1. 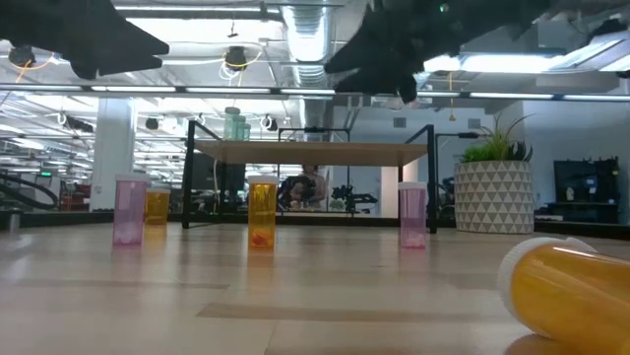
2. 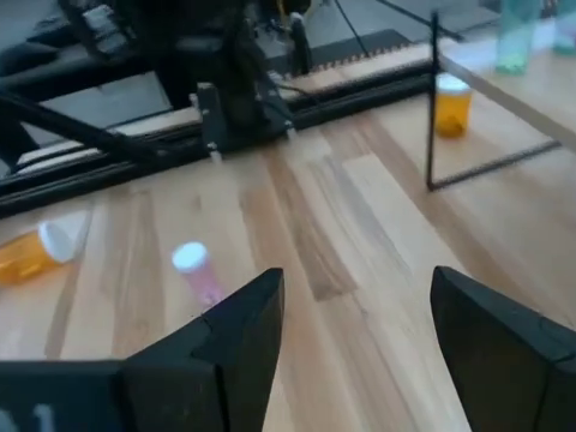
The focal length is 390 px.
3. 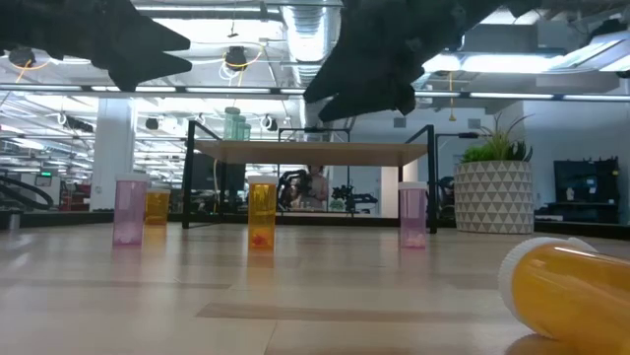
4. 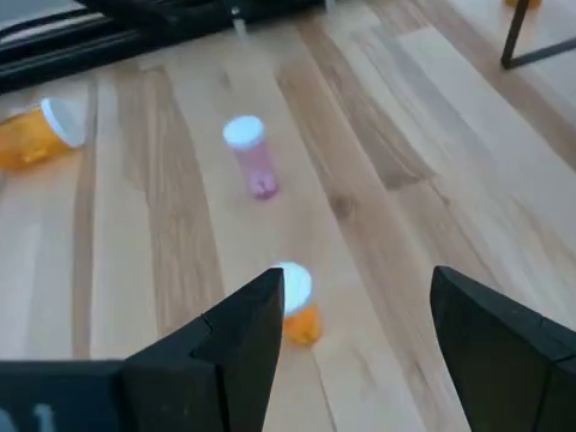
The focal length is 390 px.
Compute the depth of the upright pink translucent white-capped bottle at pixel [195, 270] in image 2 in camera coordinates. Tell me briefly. 31.4cm.
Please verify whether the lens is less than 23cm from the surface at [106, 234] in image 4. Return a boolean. False
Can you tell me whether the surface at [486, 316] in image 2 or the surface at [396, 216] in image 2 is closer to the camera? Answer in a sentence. It looks like the surface at [486, 316] in image 2 is nearer.
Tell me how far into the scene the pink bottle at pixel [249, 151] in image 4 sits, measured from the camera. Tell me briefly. 25.8cm or so.
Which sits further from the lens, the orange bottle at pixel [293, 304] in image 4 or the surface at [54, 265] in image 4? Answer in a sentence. It would be the surface at [54, 265] in image 4.
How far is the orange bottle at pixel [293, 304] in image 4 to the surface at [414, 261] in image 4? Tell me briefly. Best guess: 10.5cm.
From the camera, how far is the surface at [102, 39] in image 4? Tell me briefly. Maybe 45.1cm.
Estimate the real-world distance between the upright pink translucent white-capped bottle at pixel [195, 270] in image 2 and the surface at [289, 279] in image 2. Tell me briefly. approx 8.8cm
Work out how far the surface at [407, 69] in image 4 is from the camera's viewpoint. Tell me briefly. 35.9cm from the camera.
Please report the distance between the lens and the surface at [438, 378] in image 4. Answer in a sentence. Its depth is about 20.6cm.
